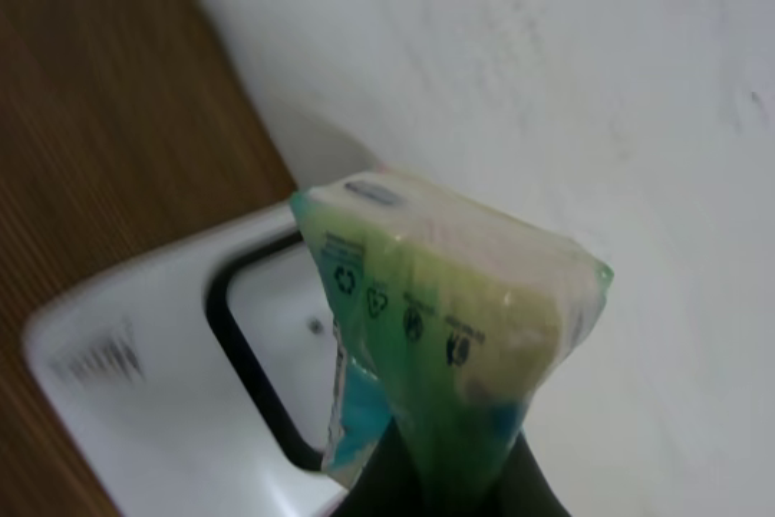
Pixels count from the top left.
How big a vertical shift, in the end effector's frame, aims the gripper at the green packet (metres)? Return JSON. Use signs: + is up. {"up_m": 0.037}
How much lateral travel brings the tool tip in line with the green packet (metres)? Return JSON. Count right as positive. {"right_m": 0.003}
